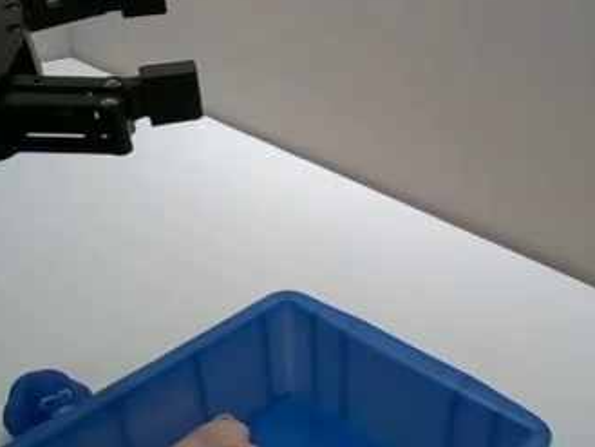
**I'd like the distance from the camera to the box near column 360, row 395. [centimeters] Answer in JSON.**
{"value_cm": 38.9}

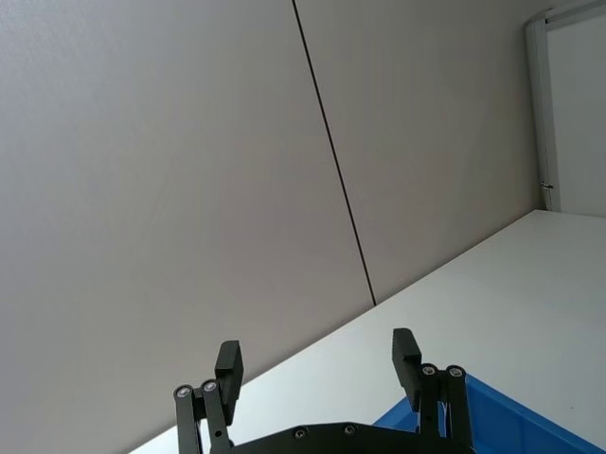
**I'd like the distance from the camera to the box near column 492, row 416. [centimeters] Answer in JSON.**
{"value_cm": 31.3}

